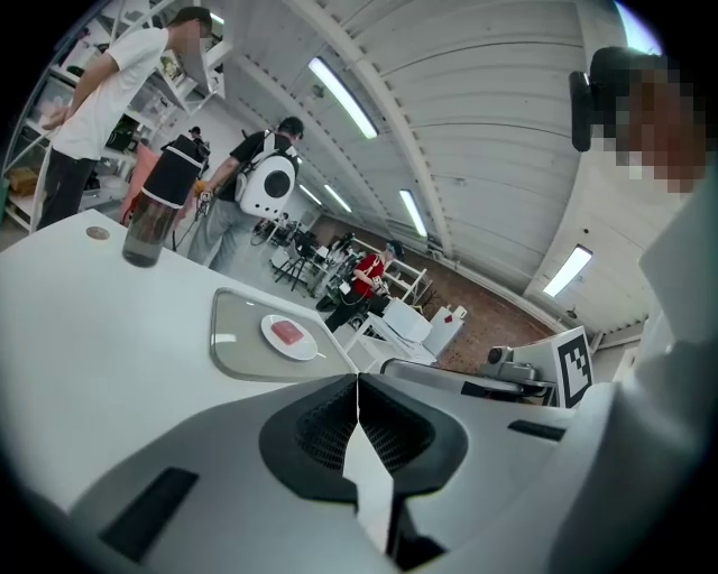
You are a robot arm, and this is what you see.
Input: Guess how far point (505,279) is from the lens. Use m. Number only.
Output: 3.03
Input: Please compute the straight-line distance between point (410,161) and the meat at (291,333). Use m. Number only.
Output: 2.66
Input: Tell me the distance from the camera to the meat at (291,333). Use m. Number only.
Output: 0.38
Input: Please tell me whether point (212,232) or point (410,161) is farther from the camera.
Output: point (410,161)
Input: Report the depth value at point (358,354). Use m. Number only.
Output: 2.41
Input: Is point (365,362) farther from the camera than point (377,188), or is it the other way around?
Output: point (377,188)
Input: What's the z-distance of point (476,210) from the camera (m)? Number only.
Output: 2.22
